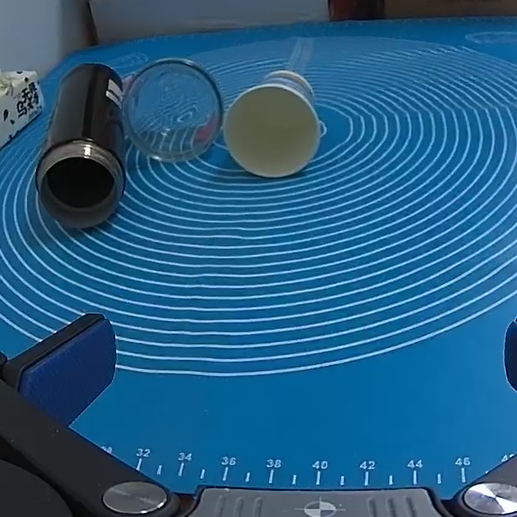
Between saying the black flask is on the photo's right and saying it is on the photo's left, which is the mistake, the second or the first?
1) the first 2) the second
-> 1)
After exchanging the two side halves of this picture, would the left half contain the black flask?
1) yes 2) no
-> 2)
